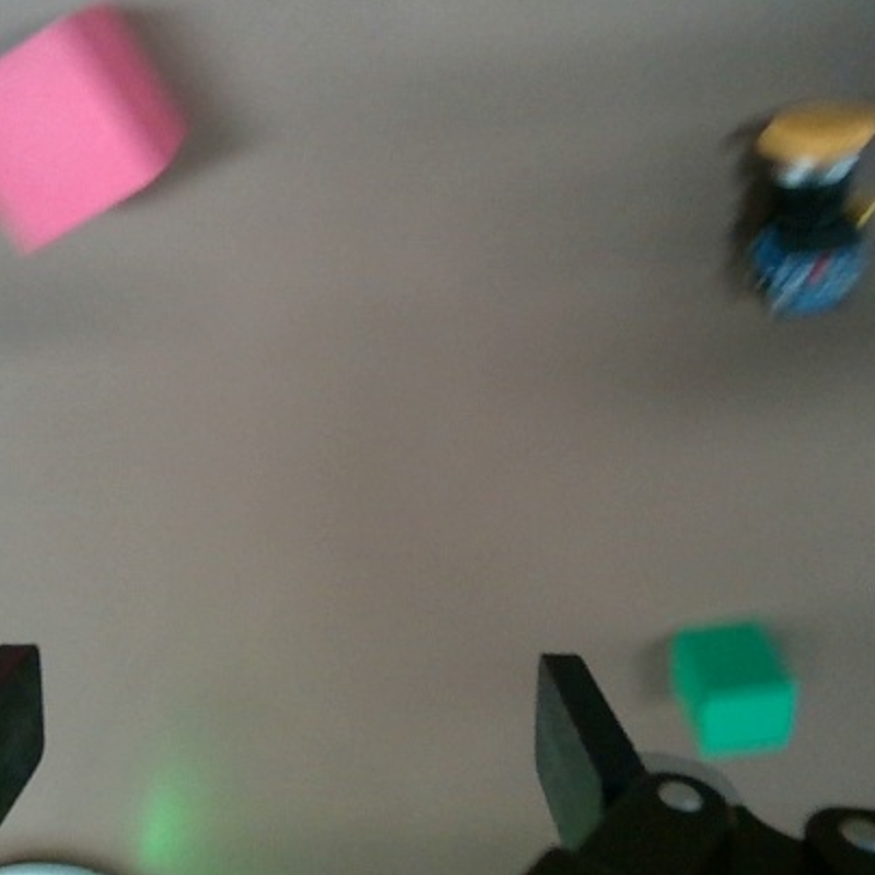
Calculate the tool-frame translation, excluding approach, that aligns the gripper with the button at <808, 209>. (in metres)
0.198 metres right, 0.116 metres up
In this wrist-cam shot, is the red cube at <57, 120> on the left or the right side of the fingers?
left
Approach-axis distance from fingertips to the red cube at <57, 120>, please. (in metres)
0.132 metres
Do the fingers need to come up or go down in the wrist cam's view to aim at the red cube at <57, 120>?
up
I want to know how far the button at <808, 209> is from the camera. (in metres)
0.337 metres
